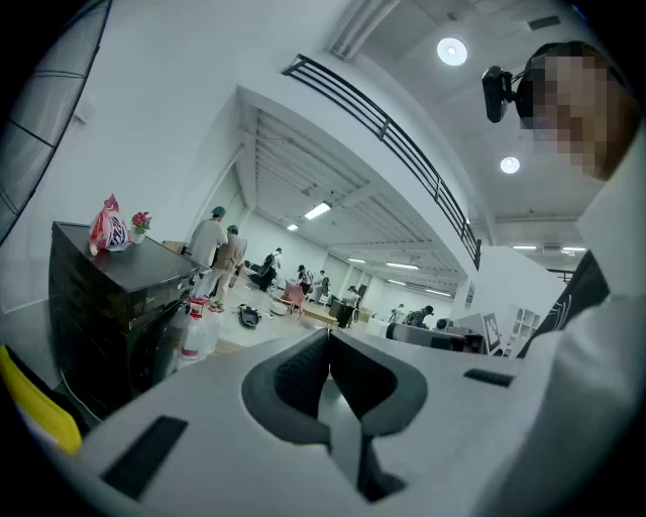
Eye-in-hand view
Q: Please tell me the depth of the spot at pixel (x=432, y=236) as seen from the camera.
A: 228.4 cm
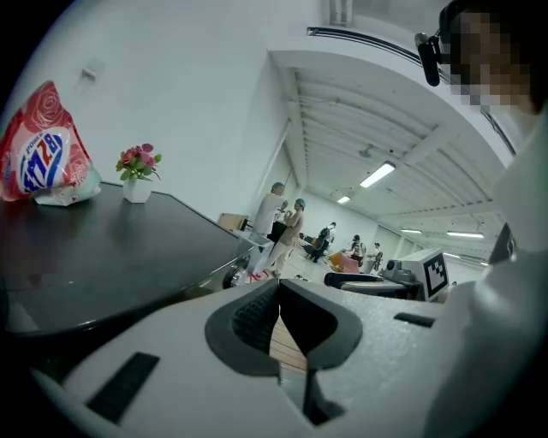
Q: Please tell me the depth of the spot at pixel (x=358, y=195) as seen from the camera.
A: 372.9 cm
